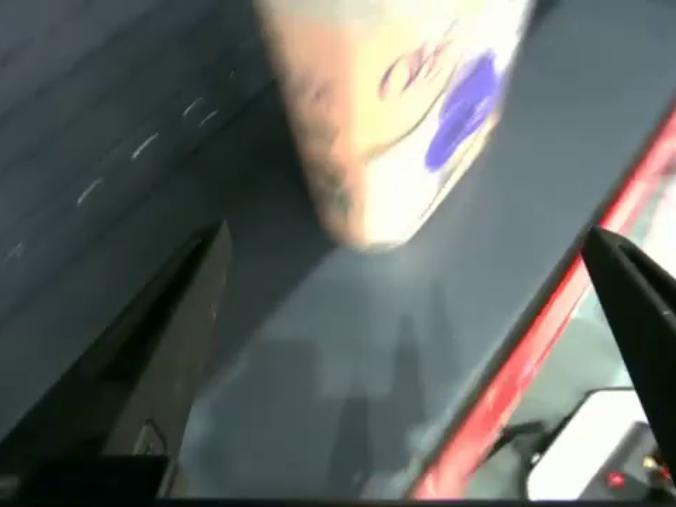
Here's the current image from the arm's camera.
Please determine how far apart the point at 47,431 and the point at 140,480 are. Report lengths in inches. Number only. 0.7
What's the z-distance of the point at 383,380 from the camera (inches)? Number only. 11.3
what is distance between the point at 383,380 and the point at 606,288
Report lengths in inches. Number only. 7.7
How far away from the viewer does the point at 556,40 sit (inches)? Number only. 15.9
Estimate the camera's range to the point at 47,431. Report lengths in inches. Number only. 2.8
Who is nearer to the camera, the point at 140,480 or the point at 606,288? point at 140,480
